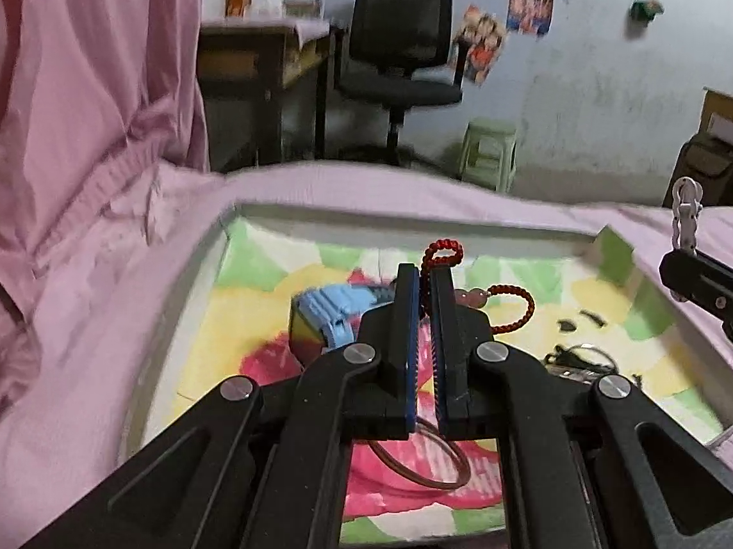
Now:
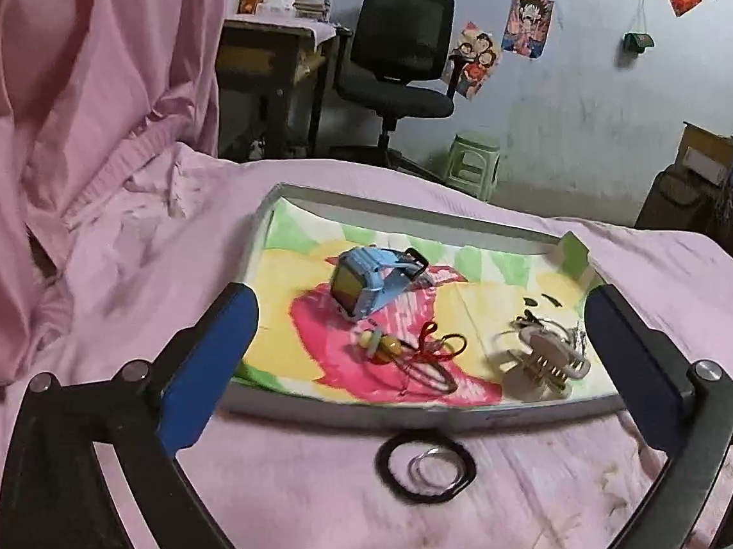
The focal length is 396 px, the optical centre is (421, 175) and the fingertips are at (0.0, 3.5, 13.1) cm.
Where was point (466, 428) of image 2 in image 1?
[477, 536]
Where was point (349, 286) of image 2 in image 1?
[307, 344]
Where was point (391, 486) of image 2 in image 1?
out of view
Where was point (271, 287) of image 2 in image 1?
[220, 340]
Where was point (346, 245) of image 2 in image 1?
[321, 274]
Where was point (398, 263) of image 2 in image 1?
[375, 304]
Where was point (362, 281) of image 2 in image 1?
[321, 338]
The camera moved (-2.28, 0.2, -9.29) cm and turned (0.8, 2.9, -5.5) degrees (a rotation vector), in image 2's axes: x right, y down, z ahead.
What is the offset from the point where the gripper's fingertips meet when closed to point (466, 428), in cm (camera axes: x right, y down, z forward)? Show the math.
Same point in image 1: (477, 536)
Lens distortion: too large to triangulate
Depth by eye ≈ 20.3 cm
Right of the camera ≈ 2.8 cm
Down from the camera ≈ 15.4 cm
From the fingertips = (right, down, depth) - fingertips = (2.8, 15.4, 20.3) - (0.0, 3.5, 13.1) = (2.8, 11.9, 7.2) cm
Between the fingers? no
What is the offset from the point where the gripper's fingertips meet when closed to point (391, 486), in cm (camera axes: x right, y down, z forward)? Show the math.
Same point in image 1: out of view, so can't triangulate
Depth by eye ≈ 15.7 cm
Right of the camera ≈ -1.6 cm
Down from the camera ≈ 16.1 cm
From the fingertips = (right, down, depth) - fingertips = (-1.6, 16.1, 15.7) - (0.0, 3.5, 13.1) = (-1.6, 12.6, 2.6) cm
Between the fingers? no
